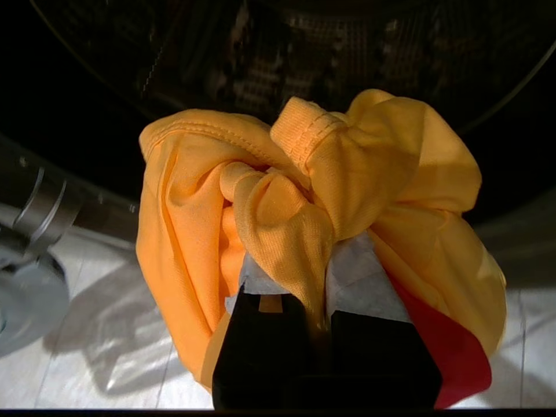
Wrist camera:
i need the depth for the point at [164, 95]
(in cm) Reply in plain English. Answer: The point at [164, 95] lies at roughly 47.9 cm from the camera.
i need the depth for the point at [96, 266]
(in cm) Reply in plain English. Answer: The point at [96, 266] lies at roughly 97.3 cm from the camera.
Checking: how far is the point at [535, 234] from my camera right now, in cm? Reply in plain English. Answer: Seen from the camera, the point at [535, 234] lies at a depth of 31.1 cm.
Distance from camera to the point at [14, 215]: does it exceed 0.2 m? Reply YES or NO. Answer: YES
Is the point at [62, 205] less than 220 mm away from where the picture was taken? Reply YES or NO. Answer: NO
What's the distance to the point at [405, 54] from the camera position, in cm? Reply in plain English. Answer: Along the camera's viewing axis, the point at [405, 54] is 55.0 cm out.
